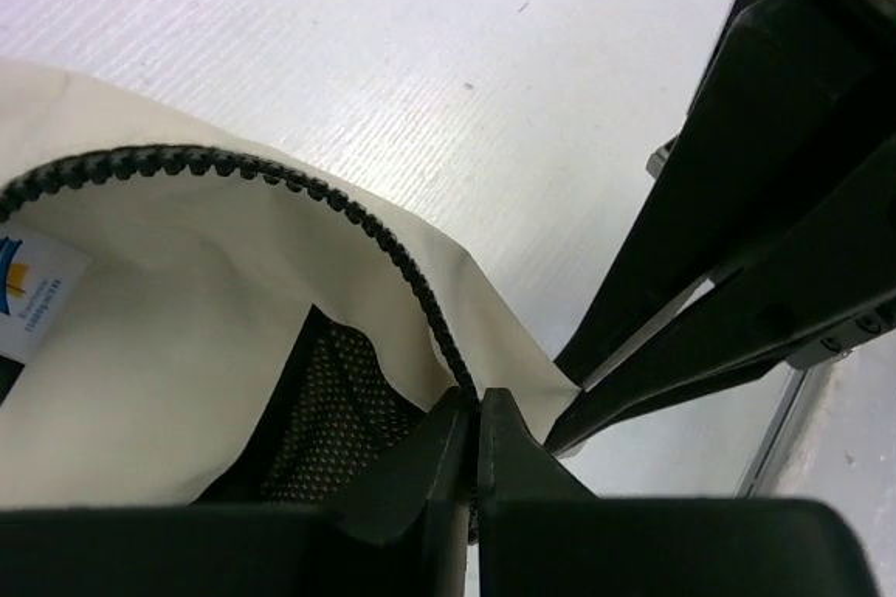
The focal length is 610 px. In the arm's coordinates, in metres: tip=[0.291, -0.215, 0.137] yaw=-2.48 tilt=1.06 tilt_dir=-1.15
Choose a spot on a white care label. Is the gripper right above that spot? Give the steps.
White care label: pixel (42, 270)
Going straight down, the gripper lands at: (362, 400)
Offset right in the picture ≈ -0.106 m
Offset up in the picture ≈ 0.035 m
Picture right, in the arm's axes = (cos(yaw), sin(yaw)) = (cos(-2.48), sin(-2.48)) = (-0.789, -0.614)
Picture up, in the arm's axes = (-sin(yaw), cos(yaw)) = (0.614, -0.789)
Move = offset right × picture right + offset up × picture up = -0.106 × (-0.789, -0.614) + 0.035 × (0.614, -0.789) = (0.105, 0.037) m
Target = tip + move = (0.291, -0.215) + (0.105, 0.037) = (0.396, -0.178) m
Distance to move = √(0.105² + 0.037²) = 0.111 m
Lined up (within 0.02 m)? 0.111 ≥ 0.02, so no
